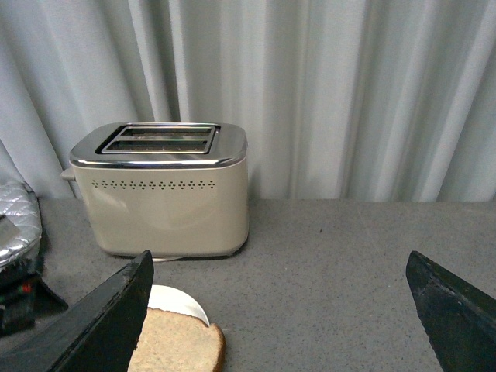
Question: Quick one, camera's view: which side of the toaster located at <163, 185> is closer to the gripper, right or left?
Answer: right

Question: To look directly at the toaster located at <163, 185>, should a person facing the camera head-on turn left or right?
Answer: right

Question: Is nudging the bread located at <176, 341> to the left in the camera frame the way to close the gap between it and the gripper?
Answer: no

